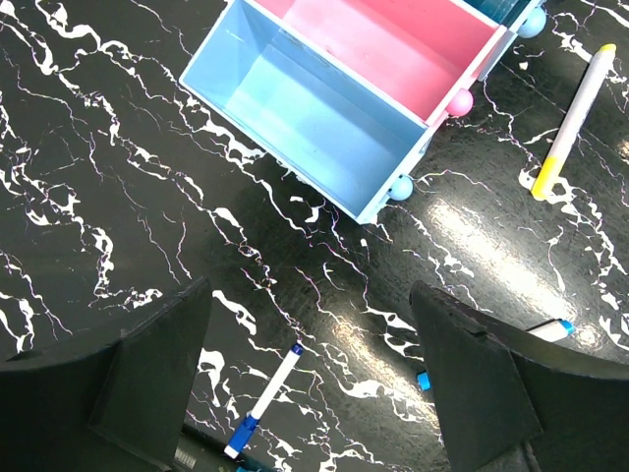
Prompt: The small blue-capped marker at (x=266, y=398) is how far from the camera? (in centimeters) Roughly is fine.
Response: Approx. 33 centimeters.

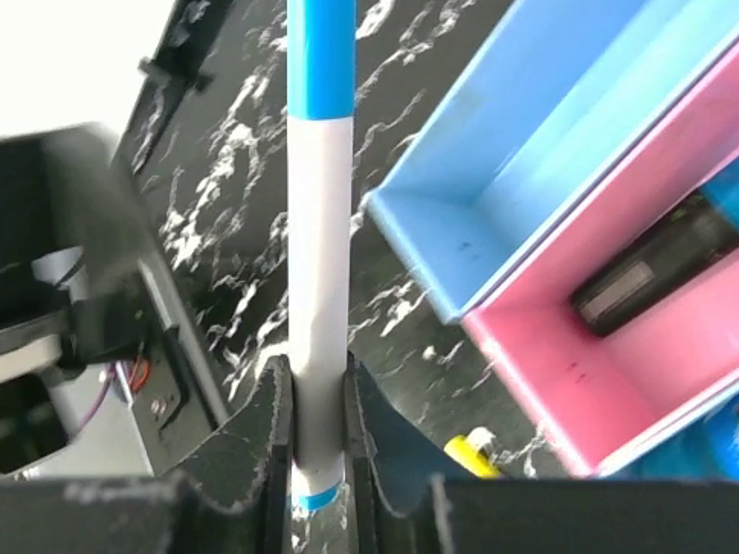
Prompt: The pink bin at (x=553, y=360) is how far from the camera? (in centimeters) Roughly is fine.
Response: Approx. 25 centimeters.

